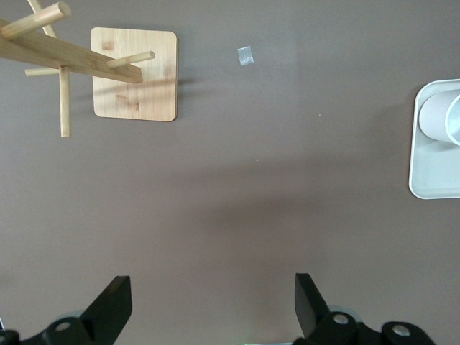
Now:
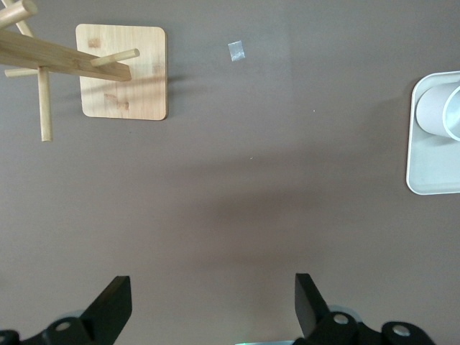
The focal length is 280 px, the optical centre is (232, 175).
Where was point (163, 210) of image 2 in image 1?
[169, 210]
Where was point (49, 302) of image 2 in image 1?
[54, 299]
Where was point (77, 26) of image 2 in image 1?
[92, 29]
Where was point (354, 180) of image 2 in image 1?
[358, 183]
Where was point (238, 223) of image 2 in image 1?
[243, 224]
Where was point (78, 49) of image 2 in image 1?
[94, 51]
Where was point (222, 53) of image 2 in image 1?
[231, 58]
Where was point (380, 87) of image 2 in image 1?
[384, 93]
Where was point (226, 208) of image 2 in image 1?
[232, 208]
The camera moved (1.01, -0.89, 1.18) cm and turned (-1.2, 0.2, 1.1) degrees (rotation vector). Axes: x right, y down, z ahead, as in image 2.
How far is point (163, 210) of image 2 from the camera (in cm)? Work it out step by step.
Match in image 1: (169, 210)
Lens distortion: small
Corrected for the turn = (169, 210) rotated by (1.2, -0.2, -1.1) degrees = (169, 205)
Shift in x = 169 − 163 = 6 px, too small to triangulate
Depth by eye ≈ 57.3 cm
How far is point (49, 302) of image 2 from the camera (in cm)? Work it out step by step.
Match in image 1: (54, 299)
Lens distortion: small
Corrected for the turn = (54, 299) rotated by (1.2, -0.2, -1.1) degrees = (57, 296)
Shift in x = 57 − 49 = 8 px, too small to triangulate
Depth by eye ≈ 64.8 cm
